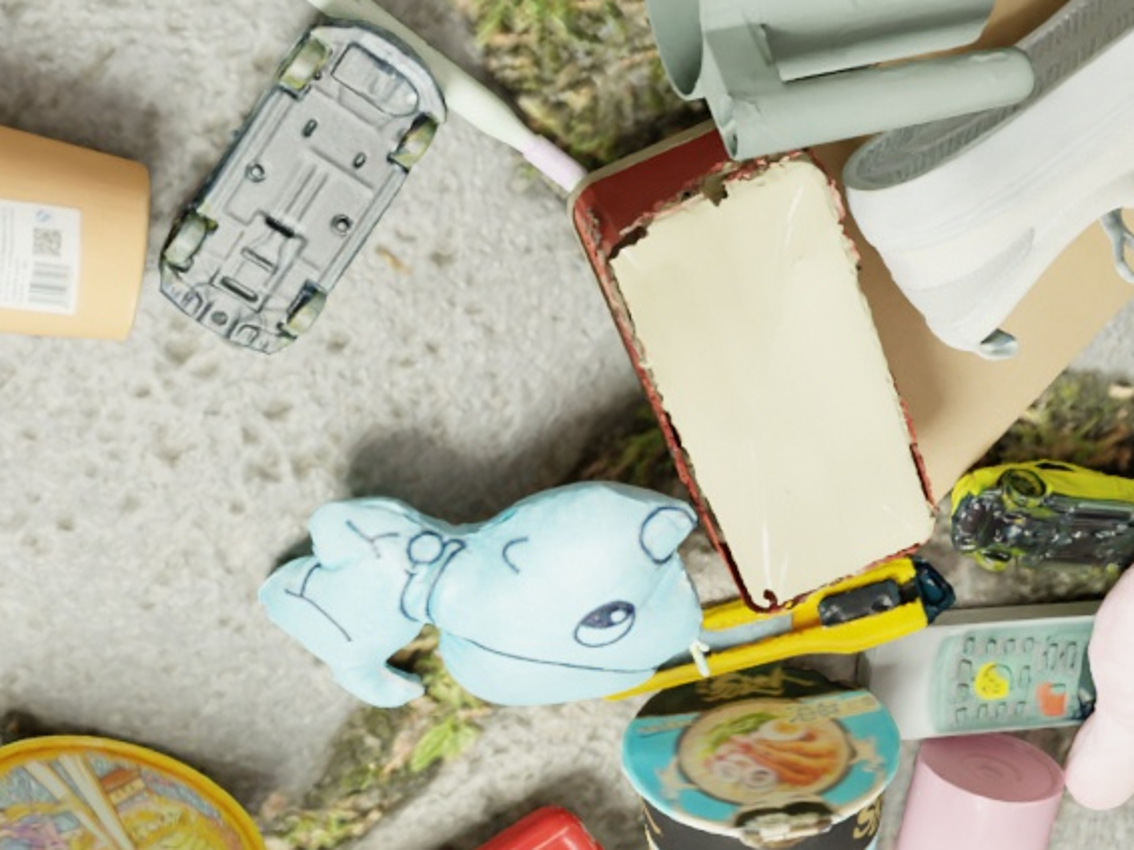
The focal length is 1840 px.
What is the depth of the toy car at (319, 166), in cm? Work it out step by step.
Endpoints: (398, 41), (204, 326)
Actual size: about 11.6 cm
Size in pixels = sqrt((398 - 204)^2 + (326 - 41)^2) = 345 px
Distance = focal length * actual size / size in pixels = 1840 * 11.6 / 345 = 61.9 cm
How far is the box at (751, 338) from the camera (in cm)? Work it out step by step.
Endpoints: (676, 137), (861, 574)
Actual size: about 17.0 cm
Size in pixels = sqrt((861 - 676)^2 + (574 - 137)^2) = 475 px
Distance = focal length * actual size / size in pixels = 1840 * 17.0 / 475 = 65.9 cm
